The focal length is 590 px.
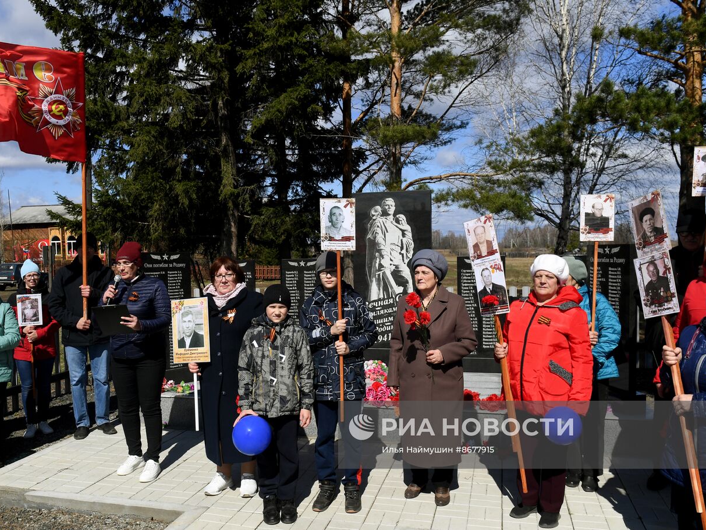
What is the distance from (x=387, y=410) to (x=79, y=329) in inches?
130

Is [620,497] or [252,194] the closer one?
[620,497]

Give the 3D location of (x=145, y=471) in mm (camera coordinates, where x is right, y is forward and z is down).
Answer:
(-1861, 5192, 1847)

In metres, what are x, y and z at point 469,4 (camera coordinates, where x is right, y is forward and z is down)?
(3.43, 17.28, -7.63)

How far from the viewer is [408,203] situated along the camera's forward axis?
8383mm

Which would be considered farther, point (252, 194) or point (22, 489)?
point (252, 194)

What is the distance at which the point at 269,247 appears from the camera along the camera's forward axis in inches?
738

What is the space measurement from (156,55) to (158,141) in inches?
92.5

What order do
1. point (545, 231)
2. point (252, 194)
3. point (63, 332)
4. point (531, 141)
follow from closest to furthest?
point (63, 332)
point (531, 141)
point (252, 194)
point (545, 231)

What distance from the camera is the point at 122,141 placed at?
1662 centimetres

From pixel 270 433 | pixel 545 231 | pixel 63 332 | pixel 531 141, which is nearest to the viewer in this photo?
pixel 270 433

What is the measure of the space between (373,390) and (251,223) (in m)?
11.9

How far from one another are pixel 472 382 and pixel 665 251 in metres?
4.65

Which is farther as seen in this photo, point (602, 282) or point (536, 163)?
point (536, 163)

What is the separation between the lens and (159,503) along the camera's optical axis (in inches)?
183

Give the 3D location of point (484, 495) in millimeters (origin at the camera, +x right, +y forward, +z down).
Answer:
(1072, 4806, 1879)

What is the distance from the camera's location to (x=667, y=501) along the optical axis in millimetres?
4662

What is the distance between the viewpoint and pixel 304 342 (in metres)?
4.37

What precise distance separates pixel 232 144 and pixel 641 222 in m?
15.0

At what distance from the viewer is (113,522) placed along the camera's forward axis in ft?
14.9

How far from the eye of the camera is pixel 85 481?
5182 millimetres

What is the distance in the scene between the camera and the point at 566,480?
16.7 ft

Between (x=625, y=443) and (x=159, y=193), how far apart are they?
14305 mm
